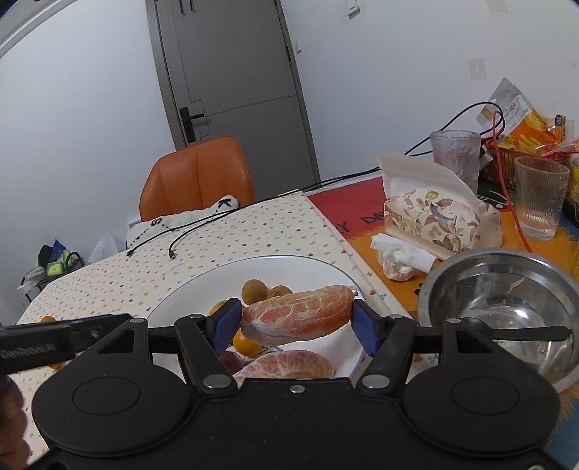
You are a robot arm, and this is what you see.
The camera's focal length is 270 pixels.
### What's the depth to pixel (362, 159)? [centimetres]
123.9cm.

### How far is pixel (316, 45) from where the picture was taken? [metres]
1.181m.

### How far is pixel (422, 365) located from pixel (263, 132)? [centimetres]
173.3cm.

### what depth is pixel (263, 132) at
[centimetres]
167.7cm.

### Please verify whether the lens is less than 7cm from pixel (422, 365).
No.

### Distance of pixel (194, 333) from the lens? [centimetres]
8.1cm.

